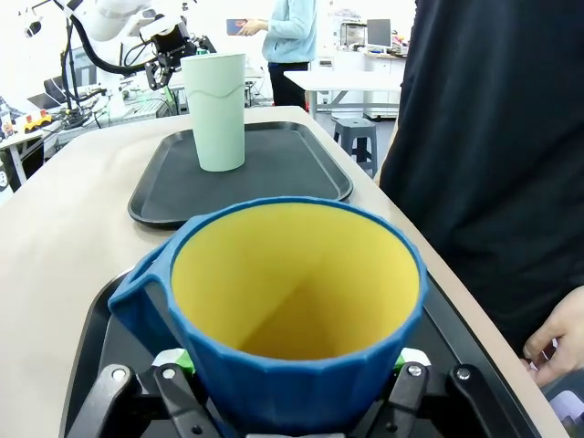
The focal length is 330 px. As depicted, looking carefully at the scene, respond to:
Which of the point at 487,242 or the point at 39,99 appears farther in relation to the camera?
the point at 39,99

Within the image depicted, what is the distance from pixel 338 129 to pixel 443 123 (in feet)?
7.280

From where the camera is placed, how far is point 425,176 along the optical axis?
1.240 feet

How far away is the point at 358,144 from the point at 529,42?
2.358m

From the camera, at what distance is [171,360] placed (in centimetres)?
9.5

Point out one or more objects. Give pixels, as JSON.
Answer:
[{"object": "mug", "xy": [293, 302]}]

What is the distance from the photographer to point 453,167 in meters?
0.339

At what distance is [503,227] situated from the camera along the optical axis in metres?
0.307

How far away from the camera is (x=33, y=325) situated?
0.212m

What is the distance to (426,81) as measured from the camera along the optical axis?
33.8 cm

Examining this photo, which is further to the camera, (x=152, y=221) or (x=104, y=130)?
(x=104, y=130)

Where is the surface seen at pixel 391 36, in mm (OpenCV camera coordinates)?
(1135, -2188, 3214)

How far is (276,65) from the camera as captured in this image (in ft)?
6.052

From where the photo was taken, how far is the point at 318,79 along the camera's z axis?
1325 millimetres

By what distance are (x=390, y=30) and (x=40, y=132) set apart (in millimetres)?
3516

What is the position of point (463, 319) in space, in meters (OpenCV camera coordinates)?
(0.122, 0.067, 0.209)

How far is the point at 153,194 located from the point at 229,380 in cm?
37.4

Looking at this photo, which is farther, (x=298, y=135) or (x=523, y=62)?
(x=298, y=135)
